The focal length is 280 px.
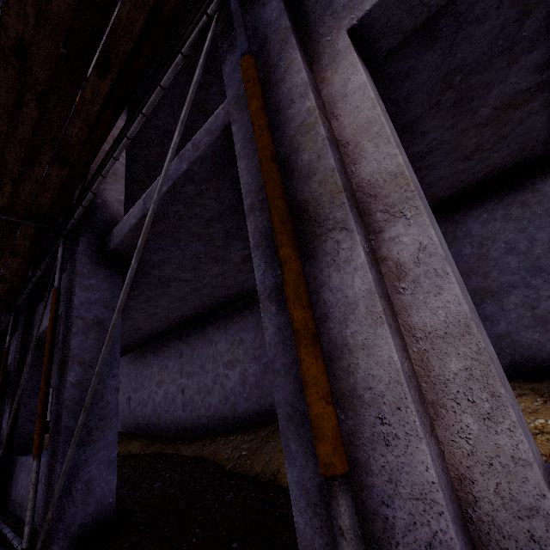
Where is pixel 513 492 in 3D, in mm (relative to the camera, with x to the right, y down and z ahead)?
(722, 660, 833)

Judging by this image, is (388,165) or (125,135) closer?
(388,165)

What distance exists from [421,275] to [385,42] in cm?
151

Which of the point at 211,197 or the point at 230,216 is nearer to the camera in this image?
the point at 211,197

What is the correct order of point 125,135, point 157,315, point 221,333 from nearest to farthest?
point 125,135 → point 157,315 → point 221,333

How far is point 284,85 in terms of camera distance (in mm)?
1616

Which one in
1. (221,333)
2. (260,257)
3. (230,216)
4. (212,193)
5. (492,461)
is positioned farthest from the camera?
(221,333)

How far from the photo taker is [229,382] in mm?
7500

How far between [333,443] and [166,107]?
7519mm

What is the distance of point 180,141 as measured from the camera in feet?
23.7

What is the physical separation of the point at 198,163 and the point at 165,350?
8.71 m

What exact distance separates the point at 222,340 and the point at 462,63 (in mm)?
7459

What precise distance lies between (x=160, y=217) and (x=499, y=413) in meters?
3.72

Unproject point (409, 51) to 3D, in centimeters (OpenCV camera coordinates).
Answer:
(108, -179, 220)

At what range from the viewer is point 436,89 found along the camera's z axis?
8.42 feet

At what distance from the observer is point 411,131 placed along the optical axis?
2.98 meters

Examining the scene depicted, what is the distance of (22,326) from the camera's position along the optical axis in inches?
250

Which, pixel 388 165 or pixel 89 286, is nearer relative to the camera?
pixel 388 165

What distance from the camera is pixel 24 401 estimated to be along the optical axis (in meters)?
5.75

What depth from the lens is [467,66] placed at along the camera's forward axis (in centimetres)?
241

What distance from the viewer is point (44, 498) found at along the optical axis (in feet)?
10.7

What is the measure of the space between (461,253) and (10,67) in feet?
19.0

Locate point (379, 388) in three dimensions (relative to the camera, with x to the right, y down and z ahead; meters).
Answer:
(0.38, 0.41, 0.99)
